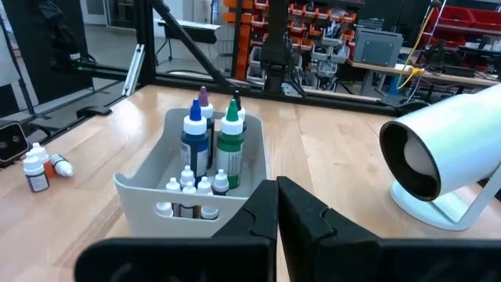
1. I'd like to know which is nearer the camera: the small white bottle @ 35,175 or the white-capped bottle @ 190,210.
The white-capped bottle
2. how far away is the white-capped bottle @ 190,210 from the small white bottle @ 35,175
21.1 cm
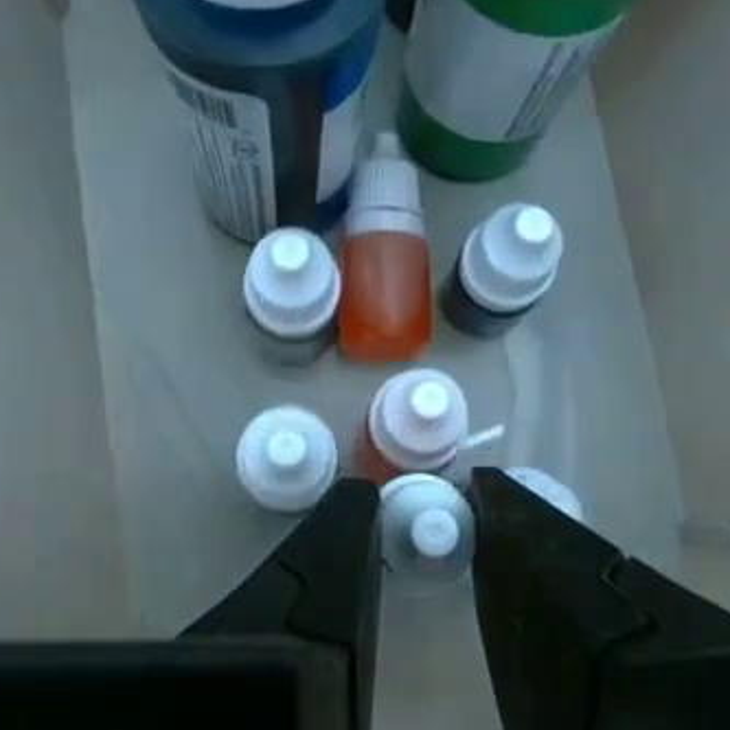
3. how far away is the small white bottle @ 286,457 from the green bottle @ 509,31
7.7 cm
